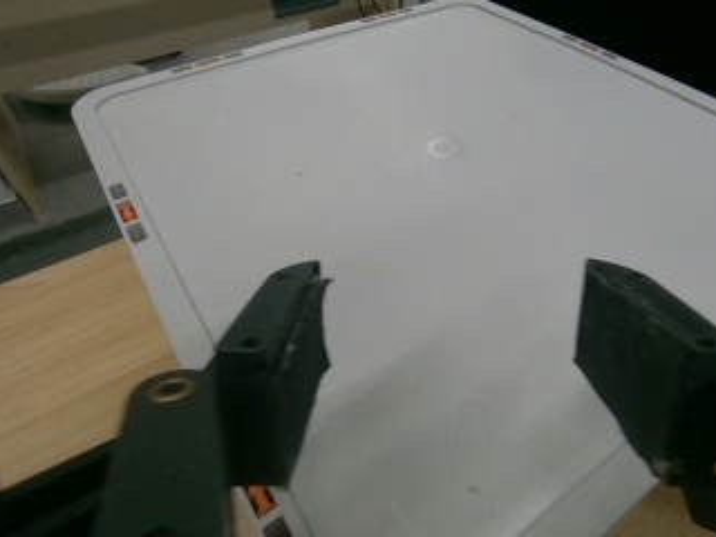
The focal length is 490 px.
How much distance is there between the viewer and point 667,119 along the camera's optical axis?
0.652 feet

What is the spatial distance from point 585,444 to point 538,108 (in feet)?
0.507

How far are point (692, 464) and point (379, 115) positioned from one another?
17.9 cm

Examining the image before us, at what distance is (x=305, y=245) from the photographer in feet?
0.524

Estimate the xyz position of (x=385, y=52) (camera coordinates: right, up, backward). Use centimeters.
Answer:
(1.5, 11.4, -25.6)

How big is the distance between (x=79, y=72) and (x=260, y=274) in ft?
4.440

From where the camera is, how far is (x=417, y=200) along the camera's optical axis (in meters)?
0.172

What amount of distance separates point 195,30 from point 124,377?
1.216m

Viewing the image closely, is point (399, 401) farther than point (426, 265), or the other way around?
point (426, 265)

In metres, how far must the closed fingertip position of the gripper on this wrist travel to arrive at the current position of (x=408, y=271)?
0.038

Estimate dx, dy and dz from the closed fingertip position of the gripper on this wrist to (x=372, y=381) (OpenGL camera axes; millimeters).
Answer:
(-16, -21, -12)

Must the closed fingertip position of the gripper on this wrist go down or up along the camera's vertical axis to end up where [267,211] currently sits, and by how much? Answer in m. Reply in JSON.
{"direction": "up", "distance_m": 0.027}

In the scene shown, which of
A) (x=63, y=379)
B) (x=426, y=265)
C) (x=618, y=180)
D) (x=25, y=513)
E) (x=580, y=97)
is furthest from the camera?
(x=63, y=379)

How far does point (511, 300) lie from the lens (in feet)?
0.455

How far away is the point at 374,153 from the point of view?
0.193m

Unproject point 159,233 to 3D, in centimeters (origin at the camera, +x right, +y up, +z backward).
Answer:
(-6.5, 1.1, -16.6)

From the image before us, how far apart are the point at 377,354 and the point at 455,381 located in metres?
0.022

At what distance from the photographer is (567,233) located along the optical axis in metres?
0.156

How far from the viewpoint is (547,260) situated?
148 mm

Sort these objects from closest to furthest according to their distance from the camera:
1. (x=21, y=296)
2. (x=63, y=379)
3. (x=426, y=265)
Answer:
(x=426, y=265), (x=63, y=379), (x=21, y=296)

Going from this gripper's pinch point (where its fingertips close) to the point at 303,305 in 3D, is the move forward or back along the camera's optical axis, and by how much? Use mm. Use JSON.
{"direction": "back", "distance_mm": 25}

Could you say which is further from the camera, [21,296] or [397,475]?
[21,296]

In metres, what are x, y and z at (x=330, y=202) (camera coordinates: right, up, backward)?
(-0.009, 0.023, -0.173)

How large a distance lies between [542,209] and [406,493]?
0.352ft

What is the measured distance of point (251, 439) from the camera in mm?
75

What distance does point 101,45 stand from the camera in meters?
1.220

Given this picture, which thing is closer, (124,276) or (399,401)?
(399,401)
